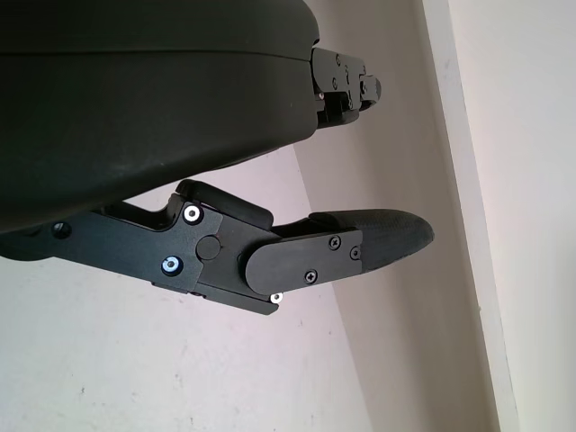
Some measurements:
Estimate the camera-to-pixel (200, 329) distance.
214 mm

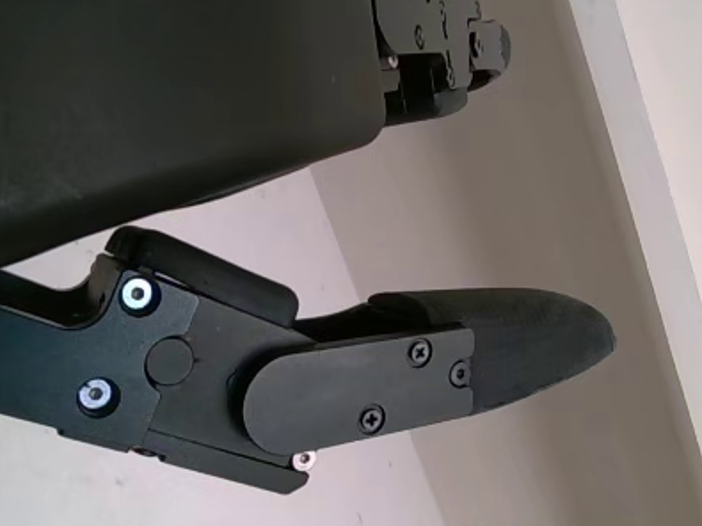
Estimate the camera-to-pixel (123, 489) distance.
203 mm

